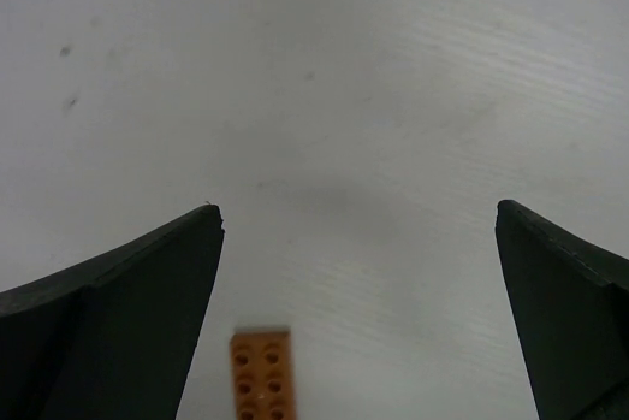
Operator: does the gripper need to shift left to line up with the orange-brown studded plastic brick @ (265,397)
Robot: Yes
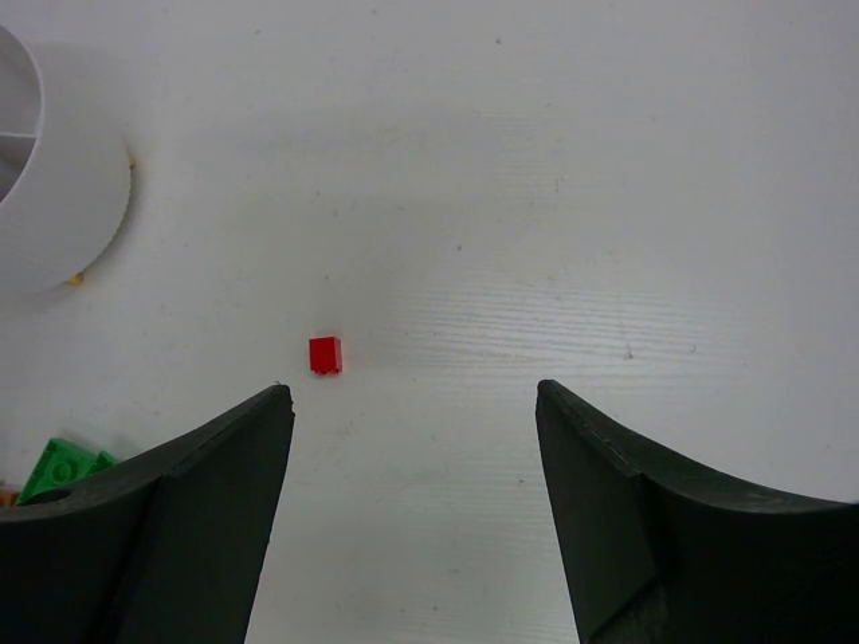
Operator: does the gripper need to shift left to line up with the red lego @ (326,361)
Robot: Yes
